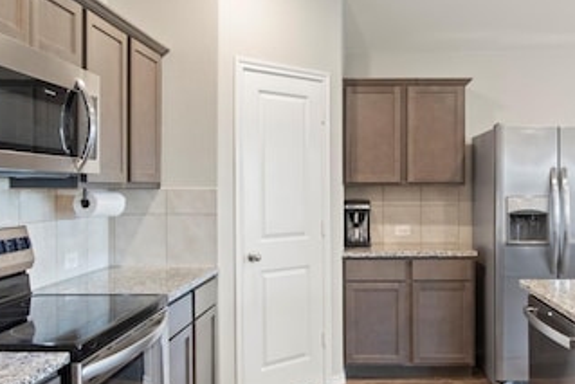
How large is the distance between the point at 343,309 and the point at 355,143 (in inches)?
48.7

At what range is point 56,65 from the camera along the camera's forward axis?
2033 mm

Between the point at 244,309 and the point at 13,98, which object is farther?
the point at 244,309

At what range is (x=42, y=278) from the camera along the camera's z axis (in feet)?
8.56

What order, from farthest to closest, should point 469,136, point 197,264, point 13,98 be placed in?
point 469,136 → point 197,264 → point 13,98

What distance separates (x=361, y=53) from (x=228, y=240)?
2360mm

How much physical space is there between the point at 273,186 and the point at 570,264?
2002 mm

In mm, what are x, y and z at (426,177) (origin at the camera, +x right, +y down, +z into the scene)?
(1058, -108, 4065)

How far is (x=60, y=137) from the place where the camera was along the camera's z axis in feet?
6.76

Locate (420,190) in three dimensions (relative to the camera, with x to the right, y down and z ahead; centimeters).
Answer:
(112, -1, 447)

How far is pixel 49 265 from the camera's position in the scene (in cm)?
267

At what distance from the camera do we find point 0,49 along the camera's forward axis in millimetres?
1703

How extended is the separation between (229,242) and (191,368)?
0.76 meters

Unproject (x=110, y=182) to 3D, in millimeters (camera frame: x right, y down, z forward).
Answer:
(-812, -40, 2682)

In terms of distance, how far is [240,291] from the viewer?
3.21 metres

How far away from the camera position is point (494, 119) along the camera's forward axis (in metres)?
4.55

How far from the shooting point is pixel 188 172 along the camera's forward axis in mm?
3218

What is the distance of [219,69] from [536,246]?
7.52ft

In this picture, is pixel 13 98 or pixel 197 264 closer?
pixel 13 98

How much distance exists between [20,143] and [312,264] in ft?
6.81

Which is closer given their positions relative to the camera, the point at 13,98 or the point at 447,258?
the point at 13,98

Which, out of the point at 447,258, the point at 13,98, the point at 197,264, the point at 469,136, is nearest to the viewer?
the point at 13,98

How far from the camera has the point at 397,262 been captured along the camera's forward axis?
12.5ft
